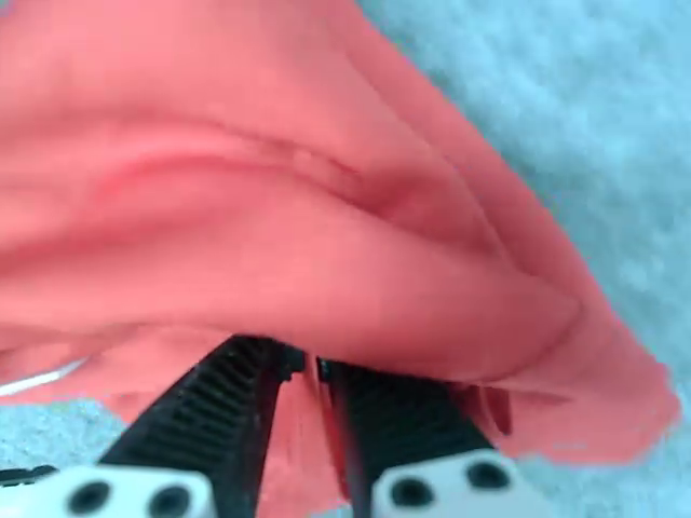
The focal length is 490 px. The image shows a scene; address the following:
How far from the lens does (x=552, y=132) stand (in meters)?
0.111

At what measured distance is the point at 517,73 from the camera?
0.105m

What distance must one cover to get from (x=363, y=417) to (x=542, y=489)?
141 mm

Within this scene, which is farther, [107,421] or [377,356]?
[107,421]

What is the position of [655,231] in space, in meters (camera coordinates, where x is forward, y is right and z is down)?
(0.121, 0.078, -0.005)

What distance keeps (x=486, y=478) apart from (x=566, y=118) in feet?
0.253

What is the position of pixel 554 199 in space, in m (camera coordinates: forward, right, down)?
(0.120, 0.052, -0.013)

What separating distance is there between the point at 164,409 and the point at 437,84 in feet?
0.289

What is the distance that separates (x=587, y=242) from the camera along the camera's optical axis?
0.125 meters

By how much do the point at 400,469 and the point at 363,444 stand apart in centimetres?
1.2

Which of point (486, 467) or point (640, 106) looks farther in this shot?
point (640, 106)

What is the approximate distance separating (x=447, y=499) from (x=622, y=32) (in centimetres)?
9.3

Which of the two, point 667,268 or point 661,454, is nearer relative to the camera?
point 667,268

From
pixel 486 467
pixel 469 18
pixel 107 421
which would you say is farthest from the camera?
pixel 107 421

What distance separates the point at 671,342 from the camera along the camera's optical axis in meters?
0.141

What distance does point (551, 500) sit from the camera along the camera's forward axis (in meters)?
0.199

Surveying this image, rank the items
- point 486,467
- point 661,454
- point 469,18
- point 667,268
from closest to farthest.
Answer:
point 486,467 → point 469,18 → point 667,268 → point 661,454

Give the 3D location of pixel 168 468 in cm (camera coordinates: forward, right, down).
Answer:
(7.9, -2.7, 3.5)

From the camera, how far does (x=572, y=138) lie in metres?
0.111

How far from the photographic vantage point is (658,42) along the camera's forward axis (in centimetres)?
9.7

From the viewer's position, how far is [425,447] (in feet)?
0.280

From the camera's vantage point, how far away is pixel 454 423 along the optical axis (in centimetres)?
9.0

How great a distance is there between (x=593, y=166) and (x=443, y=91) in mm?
39
